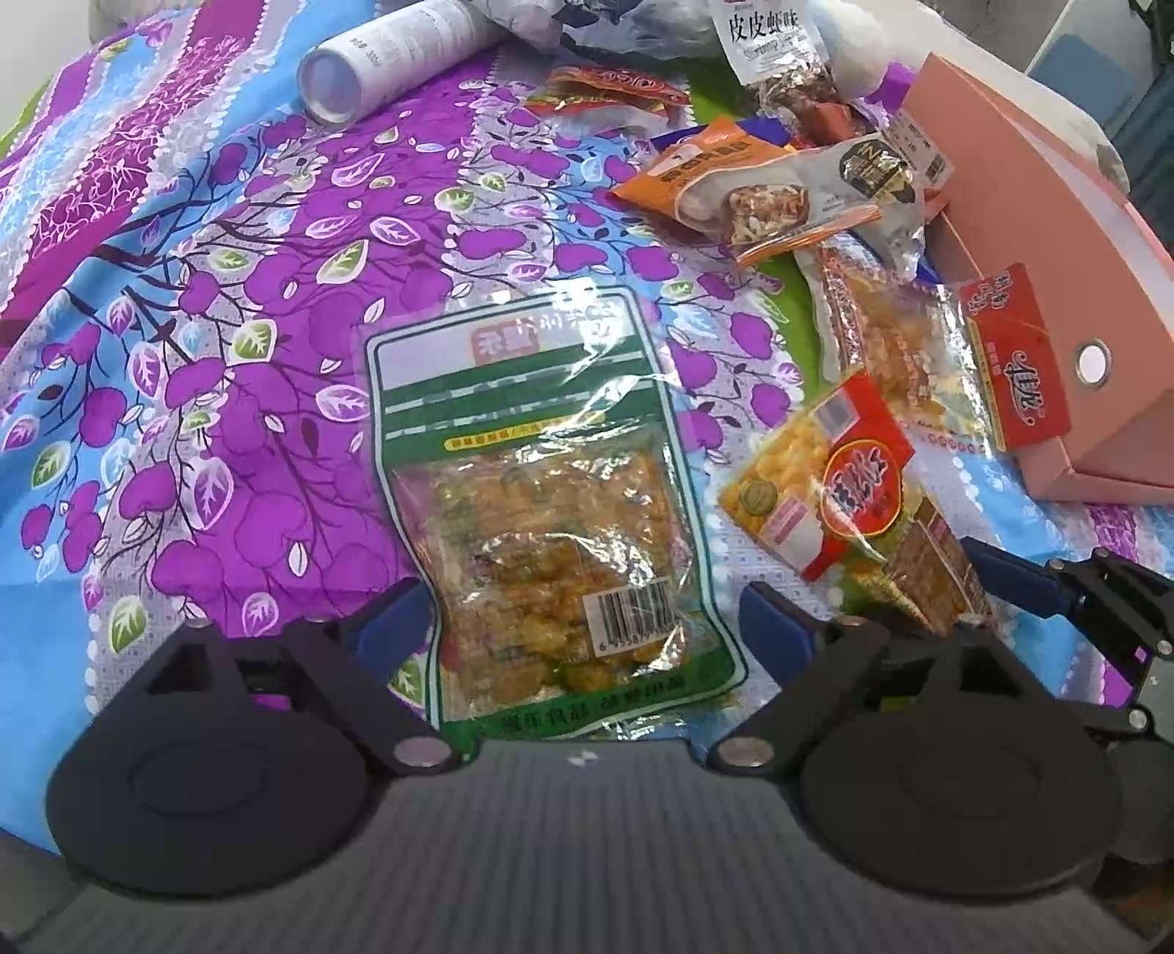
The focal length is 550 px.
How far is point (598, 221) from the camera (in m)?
0.24
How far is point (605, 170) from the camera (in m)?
0.27
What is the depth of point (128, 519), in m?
0.13
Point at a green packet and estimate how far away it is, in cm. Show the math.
Position in the image: (532, 465)
Endpoints: (408, 547), (687, 480)
Apparent size = √((687 - 408)² + (547 - 480)²) = 287 px
Actual size ≈ 9.0 cm
Distance = focal length × actual size / apparent size = 550 × 9.0 / 287 = 17.2 cm
